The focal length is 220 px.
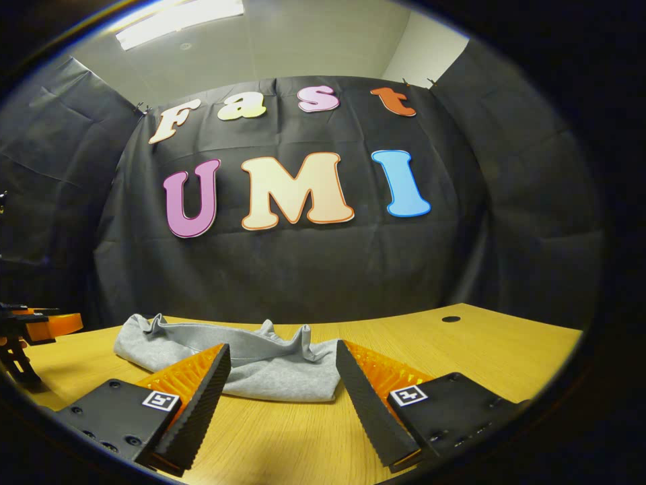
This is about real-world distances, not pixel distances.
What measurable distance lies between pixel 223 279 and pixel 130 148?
3.285ft

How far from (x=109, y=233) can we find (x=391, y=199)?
122.7 cm

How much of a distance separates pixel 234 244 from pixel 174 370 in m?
0.67

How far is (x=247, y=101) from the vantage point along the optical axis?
779 millimetres

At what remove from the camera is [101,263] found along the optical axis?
59.1cm

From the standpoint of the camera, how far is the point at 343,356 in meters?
0.13

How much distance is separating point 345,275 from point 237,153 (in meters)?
0.66

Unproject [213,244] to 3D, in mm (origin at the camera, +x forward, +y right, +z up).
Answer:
(702, -387, -5)

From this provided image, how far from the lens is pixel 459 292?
0.67m

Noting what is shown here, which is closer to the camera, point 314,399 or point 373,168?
point 314,399

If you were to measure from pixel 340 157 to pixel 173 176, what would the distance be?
0.70m

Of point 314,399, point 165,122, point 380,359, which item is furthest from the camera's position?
point 165,122

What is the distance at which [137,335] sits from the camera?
292 mm

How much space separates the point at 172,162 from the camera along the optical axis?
0.74 m

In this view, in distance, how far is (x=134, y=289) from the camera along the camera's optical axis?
67.1 cm

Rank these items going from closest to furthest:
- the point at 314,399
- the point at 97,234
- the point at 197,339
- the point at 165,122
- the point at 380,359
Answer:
1. the point at 380,359
2. the point at 314,399
3. the point at 197,339
4. the point at 97,234
5. the point at 165,122

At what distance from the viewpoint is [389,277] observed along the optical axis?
682mm

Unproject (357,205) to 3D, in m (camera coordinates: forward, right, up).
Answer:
(0.714, 0.119, 0.141)

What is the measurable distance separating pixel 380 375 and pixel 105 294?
3.760 feet

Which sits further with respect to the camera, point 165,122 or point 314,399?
point 165,122

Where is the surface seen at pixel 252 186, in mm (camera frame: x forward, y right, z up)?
(724, -248, 229)

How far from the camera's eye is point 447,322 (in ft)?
1.61

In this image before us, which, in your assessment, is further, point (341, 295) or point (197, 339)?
point (341, 295)
